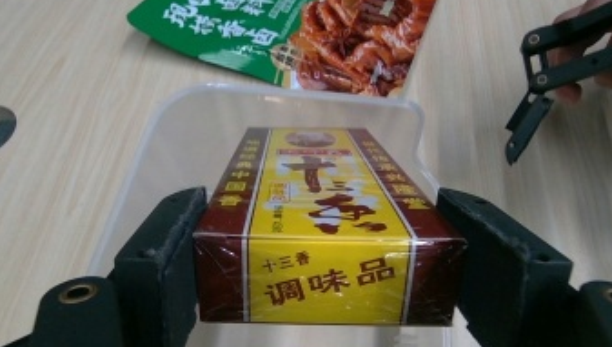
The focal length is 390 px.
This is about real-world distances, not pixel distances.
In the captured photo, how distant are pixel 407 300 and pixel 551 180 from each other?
242 millimetres

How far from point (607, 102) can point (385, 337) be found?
0.25 m

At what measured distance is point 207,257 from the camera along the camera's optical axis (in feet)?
0.25

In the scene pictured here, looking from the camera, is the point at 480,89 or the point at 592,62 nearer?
the point at 592,62

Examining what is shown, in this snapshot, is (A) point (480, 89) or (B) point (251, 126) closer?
(B) point (251, 126)

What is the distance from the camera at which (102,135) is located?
0.28 meters

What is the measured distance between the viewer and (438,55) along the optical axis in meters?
0.33

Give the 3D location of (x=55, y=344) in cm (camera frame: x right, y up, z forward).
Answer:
(-3.4, -2.3, 5.0)

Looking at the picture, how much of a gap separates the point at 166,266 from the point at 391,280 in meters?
0.04

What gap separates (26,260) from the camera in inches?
9.20

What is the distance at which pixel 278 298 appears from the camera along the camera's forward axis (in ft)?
0.26

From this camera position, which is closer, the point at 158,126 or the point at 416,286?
the point at 416,286

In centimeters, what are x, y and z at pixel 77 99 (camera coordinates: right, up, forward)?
(-17.9, 5.8, 30.0)

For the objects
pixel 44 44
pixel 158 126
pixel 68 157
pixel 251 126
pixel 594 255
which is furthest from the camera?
pixel 44 44

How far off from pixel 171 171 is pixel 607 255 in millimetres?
262

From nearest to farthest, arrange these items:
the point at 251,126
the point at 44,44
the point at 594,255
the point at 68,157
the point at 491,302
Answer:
the point at 491,302, the point at 251,126, the point at 594,255, the point at 68,157, the point at 44,44

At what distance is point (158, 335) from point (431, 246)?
5.3 centimetres

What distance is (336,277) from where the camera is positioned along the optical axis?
0.08 metres

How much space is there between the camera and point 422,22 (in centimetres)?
34.1

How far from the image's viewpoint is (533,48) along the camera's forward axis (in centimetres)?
21.4

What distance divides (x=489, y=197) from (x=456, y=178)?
0.02 m

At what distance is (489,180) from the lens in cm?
27.2

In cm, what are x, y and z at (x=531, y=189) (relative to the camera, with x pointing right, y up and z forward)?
(15.0, -1.1, 27.0)
